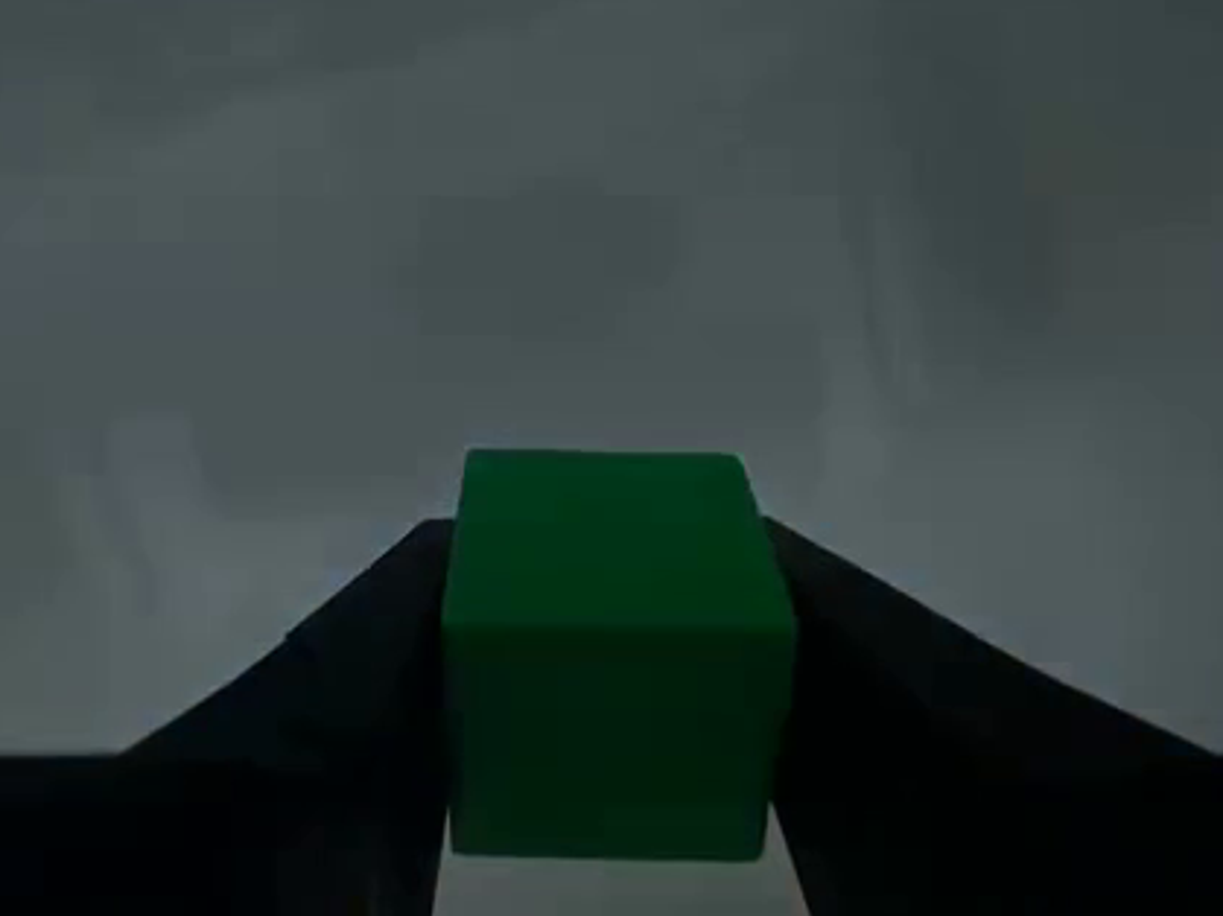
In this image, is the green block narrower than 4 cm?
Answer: Yes.
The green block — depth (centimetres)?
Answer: 8
